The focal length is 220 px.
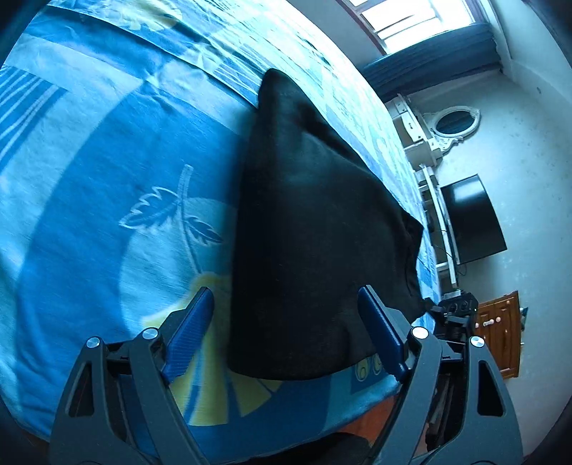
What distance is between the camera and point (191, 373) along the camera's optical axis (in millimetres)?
87

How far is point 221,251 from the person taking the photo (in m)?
0.126

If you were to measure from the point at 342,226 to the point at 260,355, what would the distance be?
108 millimetres

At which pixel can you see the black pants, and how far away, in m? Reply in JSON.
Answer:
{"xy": [315, 215], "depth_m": 0.145}

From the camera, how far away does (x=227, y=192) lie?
0.464ft

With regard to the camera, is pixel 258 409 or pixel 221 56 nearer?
pixel 258 409

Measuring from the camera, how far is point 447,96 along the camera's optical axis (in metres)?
2.195

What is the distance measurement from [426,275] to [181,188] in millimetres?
735

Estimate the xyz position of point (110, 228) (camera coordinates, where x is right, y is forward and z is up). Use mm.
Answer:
(-84, 81, 1)

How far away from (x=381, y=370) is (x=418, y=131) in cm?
261.4

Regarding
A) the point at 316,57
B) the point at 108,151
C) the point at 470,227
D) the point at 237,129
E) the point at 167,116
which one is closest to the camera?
the point at 108,151

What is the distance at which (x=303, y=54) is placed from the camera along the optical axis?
0.390 m

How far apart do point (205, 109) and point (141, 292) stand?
5.36 inches

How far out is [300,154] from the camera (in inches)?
6.20

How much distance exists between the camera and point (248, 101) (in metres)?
0.186

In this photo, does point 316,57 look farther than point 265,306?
Yes

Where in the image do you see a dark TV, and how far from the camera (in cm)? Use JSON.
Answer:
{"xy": [472, 218], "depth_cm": 146.9}

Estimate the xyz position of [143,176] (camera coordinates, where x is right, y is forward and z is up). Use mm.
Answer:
(-78, 100, 29)

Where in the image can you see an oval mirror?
(454, 122)

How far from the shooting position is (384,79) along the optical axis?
228.8 centimetres

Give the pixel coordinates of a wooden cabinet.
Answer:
[501, 333]

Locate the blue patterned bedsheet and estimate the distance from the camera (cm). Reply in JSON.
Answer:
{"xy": [107, 179], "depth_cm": 8.3}
